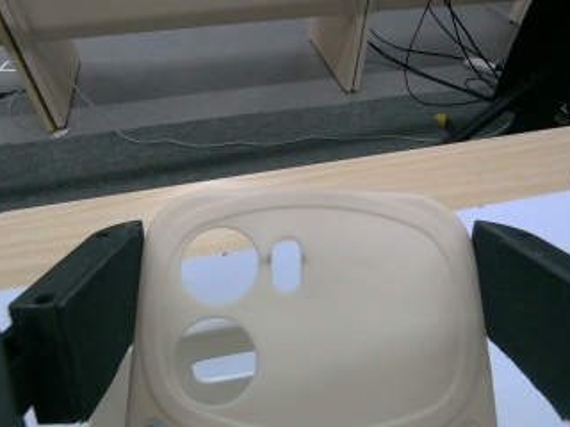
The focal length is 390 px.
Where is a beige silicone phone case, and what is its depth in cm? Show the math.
Position in the image: (362, 342)
Edges: (139, 308), (480, 308)
Apparent size = 480 - 139 = 341 px
Actual size ≈ 7.8 cm
Depth = focal length · actual size / apparent size = 390 · 7.8 / 341 = 8.9 cm
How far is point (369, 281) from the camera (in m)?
0.089
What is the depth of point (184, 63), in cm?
187.5
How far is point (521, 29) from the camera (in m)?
1.112
